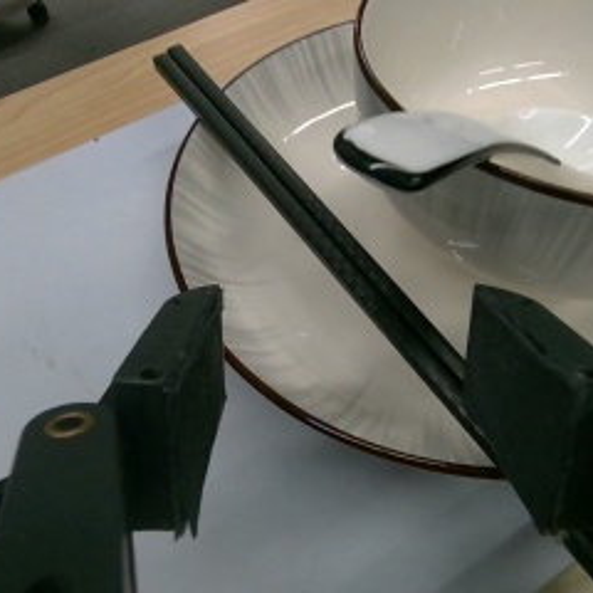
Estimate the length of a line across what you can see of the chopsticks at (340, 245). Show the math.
Physical span ~ 1.1 cm
Opposite edges: (322, 261), (352, 235)
Span in pixels = sqrt((352 - 322)**2 + (261 - 235)**2) = 40 px
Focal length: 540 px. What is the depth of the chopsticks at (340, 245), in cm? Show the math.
Distance = focal length * physical span / span in pixels = 540 * 1.1 / 40 = 14.8 cm
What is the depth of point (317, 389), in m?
0.138
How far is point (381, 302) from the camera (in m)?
0.117
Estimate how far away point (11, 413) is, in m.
0.162
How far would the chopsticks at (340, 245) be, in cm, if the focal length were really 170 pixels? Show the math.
Distance = focal length * physical span / span in pixels = 170 * 1.1 / 40 = 4.7 cm
